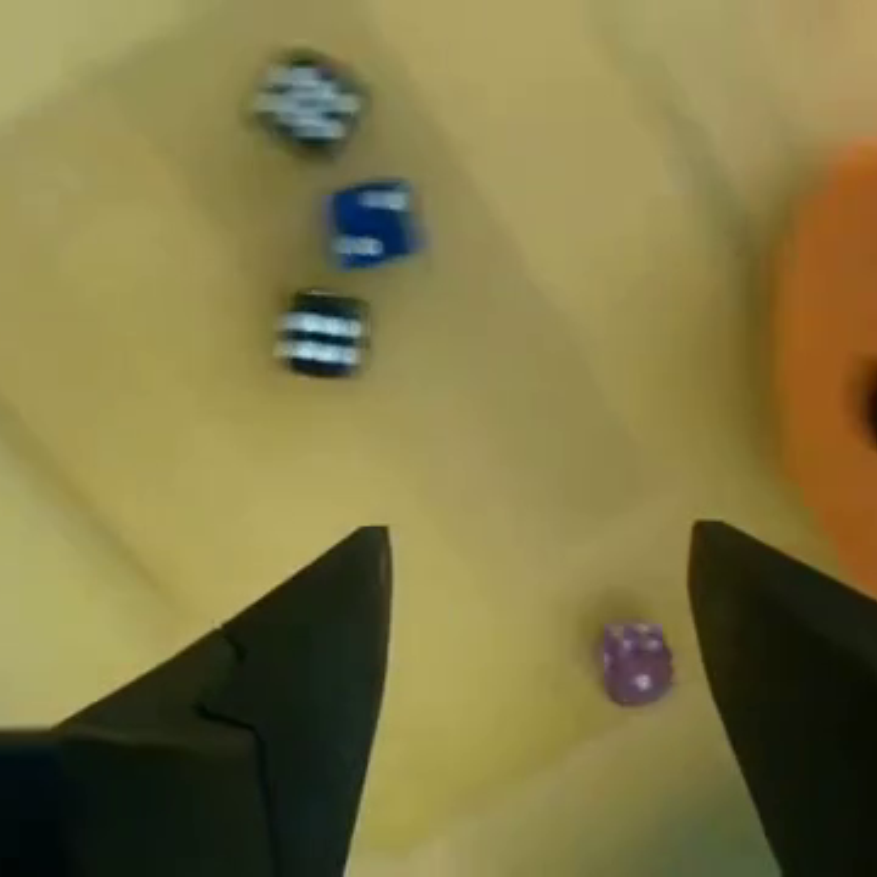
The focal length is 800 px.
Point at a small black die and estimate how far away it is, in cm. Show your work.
Position in the image: (310, 98)
Endpoints: (287, 142), (331, 61)
Apparent span = sqrt((331 - 287)**2 + (142 - 61)**2) = 92 px
Actual span ~ 1.4 cm
Depth = focal length * actual span / apparent span = 800 * 1.4 / 92 = 12.2 cm
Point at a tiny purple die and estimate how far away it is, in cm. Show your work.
Position in the image: (637, 654)
Endpoints: (635, 624), (635, 705)
Apparent span = 705 - 624 = 81 px
Actual span ~ 1.6 cm
Depth = focal length * actual span / apparent span = 800 * 1.6 / 81 = 15.8 cm
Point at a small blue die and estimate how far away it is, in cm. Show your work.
Position in the image: (376, 239)
Endpoints: (331, 230), (415, 217)
Apparent span = sqrt((415 - 331)**2 + (230 - 217)**2) = 85 px
Actual span ~ 1.5 cm
Depth = focal length * actual span / apparent span = 800 * 1.5 / 85 = 14.1 cm
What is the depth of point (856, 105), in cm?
15.5
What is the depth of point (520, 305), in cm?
15.4
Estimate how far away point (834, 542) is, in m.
0.150
